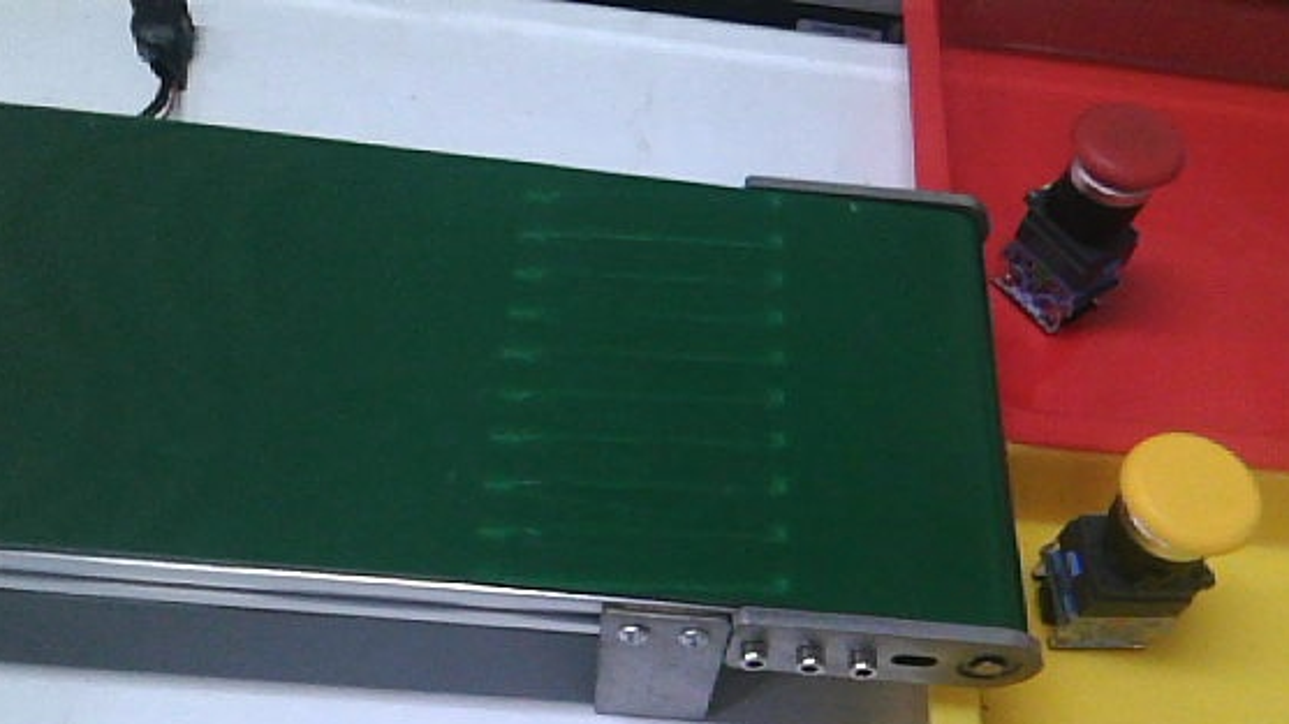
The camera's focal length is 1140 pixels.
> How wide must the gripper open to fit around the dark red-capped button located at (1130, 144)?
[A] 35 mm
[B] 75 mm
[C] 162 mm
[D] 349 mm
A
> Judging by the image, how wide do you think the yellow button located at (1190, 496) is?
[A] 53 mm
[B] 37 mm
B
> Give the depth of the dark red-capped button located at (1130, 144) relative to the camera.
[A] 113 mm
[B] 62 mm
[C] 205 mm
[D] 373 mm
D
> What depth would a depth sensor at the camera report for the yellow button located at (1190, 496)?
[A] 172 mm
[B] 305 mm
B
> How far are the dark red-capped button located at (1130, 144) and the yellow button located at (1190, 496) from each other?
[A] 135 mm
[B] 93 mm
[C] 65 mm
A
